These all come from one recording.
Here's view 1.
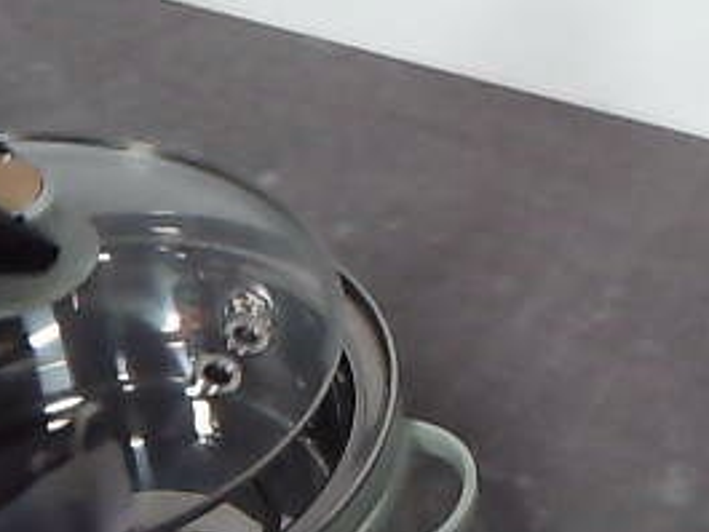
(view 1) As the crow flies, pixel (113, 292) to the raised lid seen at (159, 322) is 2 cm.
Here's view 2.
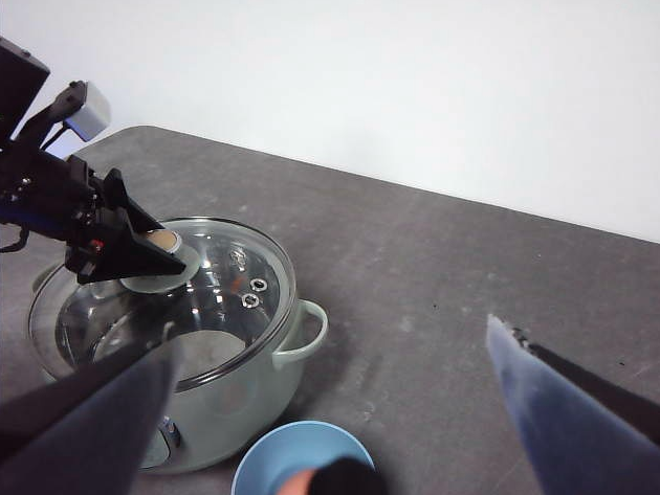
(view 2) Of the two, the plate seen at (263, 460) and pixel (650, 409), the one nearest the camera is pixel (650, 409).
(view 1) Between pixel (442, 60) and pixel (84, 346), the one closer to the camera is pixel (84, 346).
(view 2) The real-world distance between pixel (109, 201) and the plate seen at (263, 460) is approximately 26 cm.
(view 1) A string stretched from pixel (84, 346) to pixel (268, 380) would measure 8 cm.
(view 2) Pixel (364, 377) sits 53 cm from the camera.
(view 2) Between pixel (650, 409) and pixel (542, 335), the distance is 54 cm.
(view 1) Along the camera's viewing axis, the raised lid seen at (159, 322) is 55 cm out.
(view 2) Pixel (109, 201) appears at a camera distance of 40 cm.
